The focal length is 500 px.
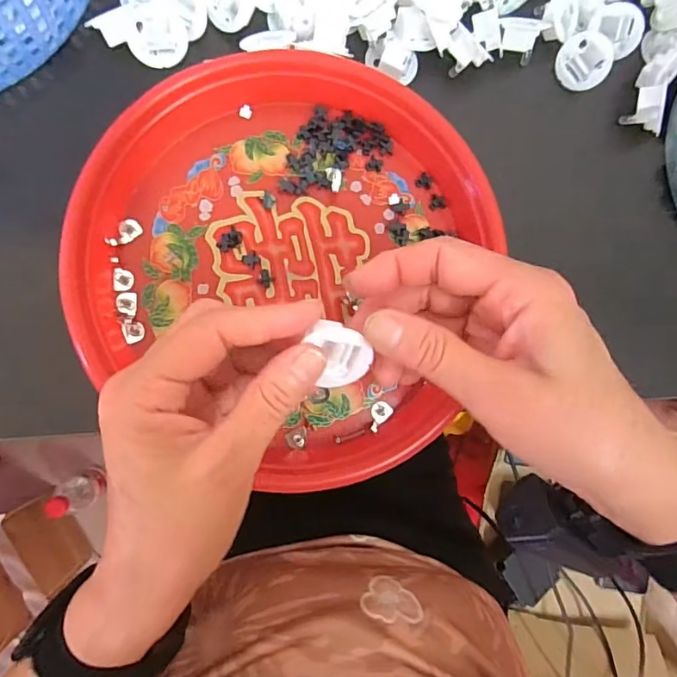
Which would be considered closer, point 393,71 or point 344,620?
point 344,620

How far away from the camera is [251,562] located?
0.32 m

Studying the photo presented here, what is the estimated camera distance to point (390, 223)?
30.6cm

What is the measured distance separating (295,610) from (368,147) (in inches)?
11.03

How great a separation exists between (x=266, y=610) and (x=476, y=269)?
22.7 cm

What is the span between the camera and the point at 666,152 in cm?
33.9

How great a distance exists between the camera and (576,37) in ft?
1.05

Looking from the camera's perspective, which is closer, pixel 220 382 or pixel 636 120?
pixel 220 382

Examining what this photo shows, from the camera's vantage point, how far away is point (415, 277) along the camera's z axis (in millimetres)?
210

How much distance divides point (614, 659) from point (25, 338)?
2.628 ft

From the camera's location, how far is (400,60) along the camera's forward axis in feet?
1.00

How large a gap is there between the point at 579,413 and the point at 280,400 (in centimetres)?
10.9

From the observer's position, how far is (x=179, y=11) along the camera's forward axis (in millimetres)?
291

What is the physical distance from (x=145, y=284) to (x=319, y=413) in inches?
4.99

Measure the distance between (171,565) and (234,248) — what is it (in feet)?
0.58

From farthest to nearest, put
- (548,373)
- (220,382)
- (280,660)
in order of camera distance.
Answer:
(280,660) → (220,382) → (548,373)

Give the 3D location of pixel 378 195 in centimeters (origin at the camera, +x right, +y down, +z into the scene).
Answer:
(2.5, -8.9, 30.8)

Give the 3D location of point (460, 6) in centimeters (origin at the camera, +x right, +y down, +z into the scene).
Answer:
(7.4, -20.1, 30.1)

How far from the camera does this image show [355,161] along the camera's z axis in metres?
0.31

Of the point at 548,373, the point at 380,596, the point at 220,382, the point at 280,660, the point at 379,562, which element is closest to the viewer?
the point at 548,373

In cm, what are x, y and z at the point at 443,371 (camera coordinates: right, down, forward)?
(4.0, 1.3, 18.8)

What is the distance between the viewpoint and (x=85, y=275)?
0.872 feet
